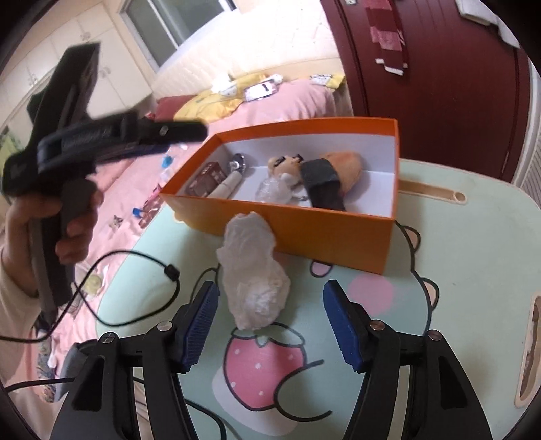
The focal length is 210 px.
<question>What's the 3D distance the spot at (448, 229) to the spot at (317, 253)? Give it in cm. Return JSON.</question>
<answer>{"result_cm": 13.3}</answer>
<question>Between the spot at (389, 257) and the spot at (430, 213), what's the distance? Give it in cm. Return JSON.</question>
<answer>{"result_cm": 6.8}</answer>
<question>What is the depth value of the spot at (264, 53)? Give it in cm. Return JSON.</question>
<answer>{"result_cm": 66.0}</answer>
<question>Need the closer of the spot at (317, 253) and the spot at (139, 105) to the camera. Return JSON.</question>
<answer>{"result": "spot at (317, 253)"}</answer>
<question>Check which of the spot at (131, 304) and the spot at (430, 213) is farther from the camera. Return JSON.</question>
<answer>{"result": "spot at (131, 304)"}</answer>
